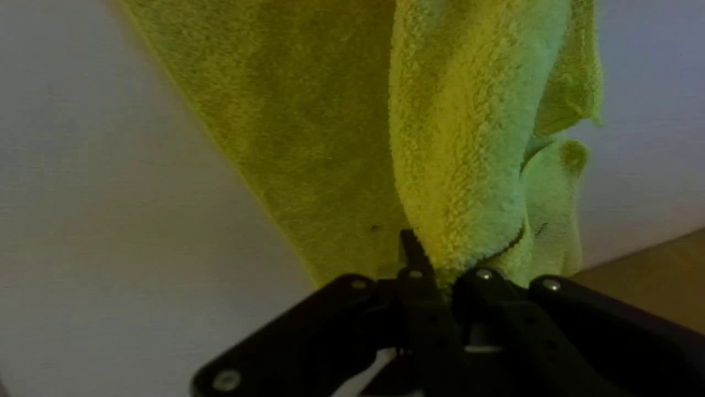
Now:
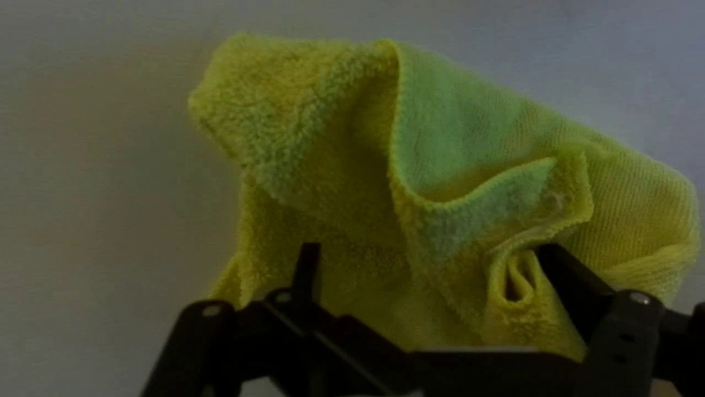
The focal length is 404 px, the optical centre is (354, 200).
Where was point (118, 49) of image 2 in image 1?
[190, 194]
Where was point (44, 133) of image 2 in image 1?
[169, 246]
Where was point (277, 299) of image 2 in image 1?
on the gripper
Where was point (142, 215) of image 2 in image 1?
[238, 269]
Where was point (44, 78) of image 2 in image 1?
[158, 221]
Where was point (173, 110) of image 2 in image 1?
[232, 213]
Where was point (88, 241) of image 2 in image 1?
[214, 290]
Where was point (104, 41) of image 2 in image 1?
[181, 192]
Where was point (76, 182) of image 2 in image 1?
[195, 264]
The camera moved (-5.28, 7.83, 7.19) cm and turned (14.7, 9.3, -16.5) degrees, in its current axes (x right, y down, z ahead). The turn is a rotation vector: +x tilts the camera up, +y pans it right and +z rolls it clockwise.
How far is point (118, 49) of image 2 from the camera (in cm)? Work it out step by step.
In image 1: (190, 194)
Lens distortion: small
Without the rotation = (190, 194) rotated by (-14.7, -9.3, 16.5) degrees = (99, 240)
Shift in y = 240 − 49 = 191 px
Pixels from centre = 240 − 200 = 40 px
Depth = (focal length × move down − pixels from centre × move ahead) ÷ shift = (404 × 7.83 − 40 × 7.19) ÷ 191 = (3163.32 − 287.6) ÷ 191 = 2875.72 ÷ 191 = 15.1 cm
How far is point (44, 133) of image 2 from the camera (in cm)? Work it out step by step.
In image 1: (169, 246)
Lens distortion: small
Without the rotation = (169, 246) rotated by (-14.7, -9.3, 16.5) degrees = (48, 290)
Shift in y = 290 − 133 = 157 px
Pixels from centre = 290 − 200 = 90 px
Depth = (focal length × move down − pixels from centre × move ahead) ÷ shift = (404 × 7.83 − 90 × 7.19) ÷ 157 = (3163.32 − 647.1) ÷ 157 = 2516.22 ÷ 157 = 16.0 cm
